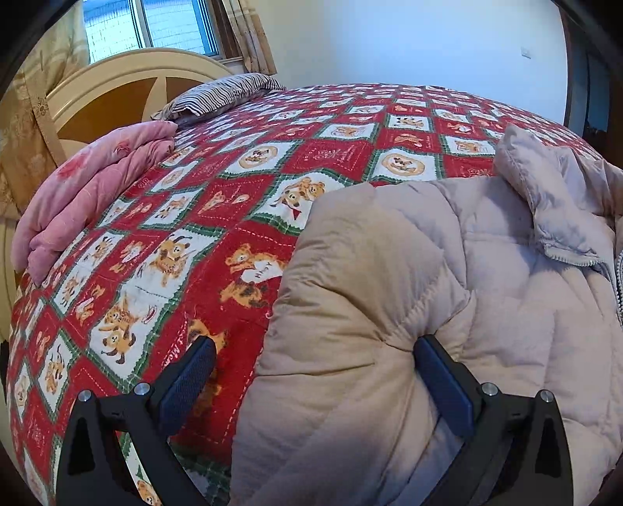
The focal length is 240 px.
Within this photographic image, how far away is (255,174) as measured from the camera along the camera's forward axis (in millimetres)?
268

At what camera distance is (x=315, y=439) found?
6.5 cm

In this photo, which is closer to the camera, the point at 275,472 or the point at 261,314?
the point at 275,472

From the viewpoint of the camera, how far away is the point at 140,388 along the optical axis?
6.0cm

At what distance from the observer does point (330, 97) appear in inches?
24.65

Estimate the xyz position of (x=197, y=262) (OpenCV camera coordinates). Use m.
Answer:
(-0.093, -0.004, 0.177)

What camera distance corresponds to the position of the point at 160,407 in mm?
56

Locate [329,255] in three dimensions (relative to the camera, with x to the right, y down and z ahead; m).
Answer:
(0.006, -0.005, 0.098)

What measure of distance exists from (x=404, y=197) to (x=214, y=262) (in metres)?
0.145

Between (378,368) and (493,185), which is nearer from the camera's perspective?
(378,368)

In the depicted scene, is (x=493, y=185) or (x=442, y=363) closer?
(x=442, y=363)

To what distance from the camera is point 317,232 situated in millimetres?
105

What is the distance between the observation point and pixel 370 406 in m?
0.072

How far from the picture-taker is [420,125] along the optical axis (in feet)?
1.114

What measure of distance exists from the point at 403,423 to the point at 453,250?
0.094m

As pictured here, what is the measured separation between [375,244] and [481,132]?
0.420 m

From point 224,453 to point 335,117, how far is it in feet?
1.695

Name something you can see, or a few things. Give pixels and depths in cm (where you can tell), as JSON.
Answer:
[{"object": "striped pillow", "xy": [221, 93], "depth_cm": 76.9}, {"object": "red patchwork bedspread", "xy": [233, 217], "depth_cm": 21.8}, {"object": "window", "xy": [155, 27]}, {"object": "cream headboard", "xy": [116, 97]}, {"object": "folded pink quilt", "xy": [93, 194]}]
